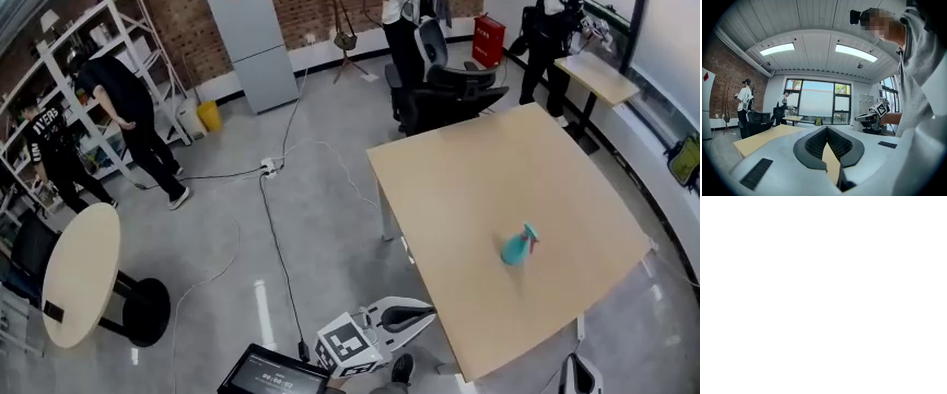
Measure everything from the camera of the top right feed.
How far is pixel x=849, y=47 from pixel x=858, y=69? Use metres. 1.465 m.
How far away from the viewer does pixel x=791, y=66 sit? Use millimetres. 2224 mm.
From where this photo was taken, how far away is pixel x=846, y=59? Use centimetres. 173.0 cm.
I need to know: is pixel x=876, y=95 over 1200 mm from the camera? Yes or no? Yes.
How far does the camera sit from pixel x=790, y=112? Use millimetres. 2606 mm.
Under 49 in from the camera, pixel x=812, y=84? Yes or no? No.
